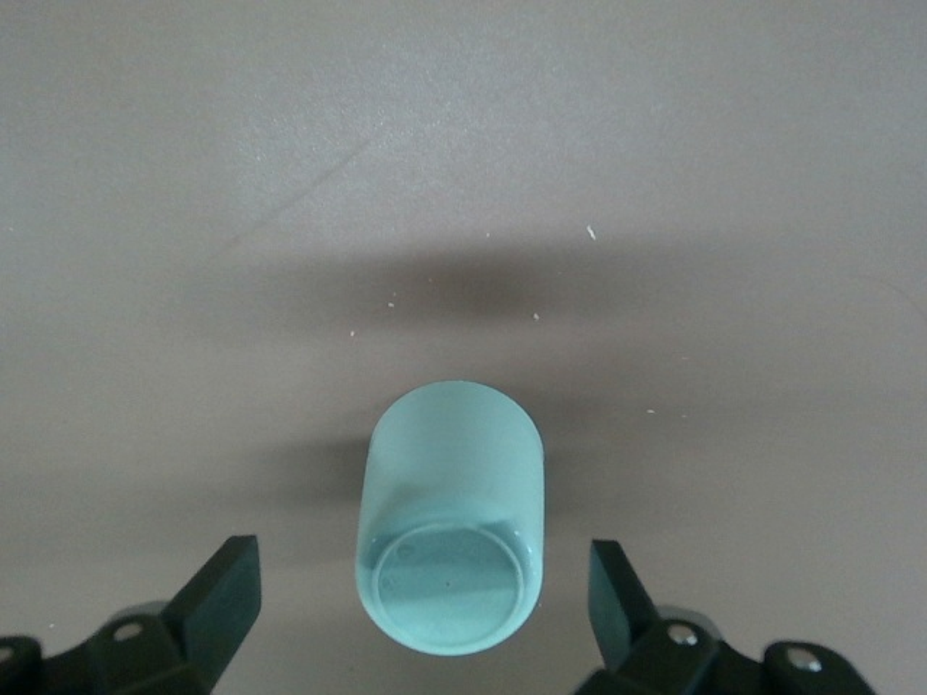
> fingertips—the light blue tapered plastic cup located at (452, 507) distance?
about 1.6 centimeters
